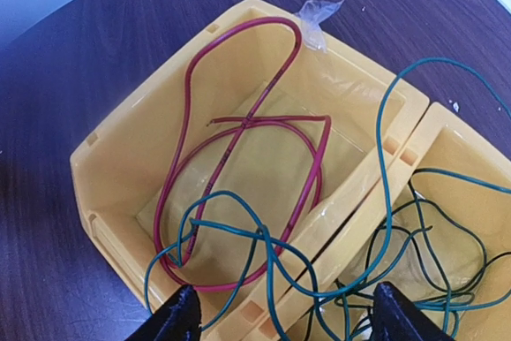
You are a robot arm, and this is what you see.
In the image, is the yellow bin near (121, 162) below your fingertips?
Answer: no
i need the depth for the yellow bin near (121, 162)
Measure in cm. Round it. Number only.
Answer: 15
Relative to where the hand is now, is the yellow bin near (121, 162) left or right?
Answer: left
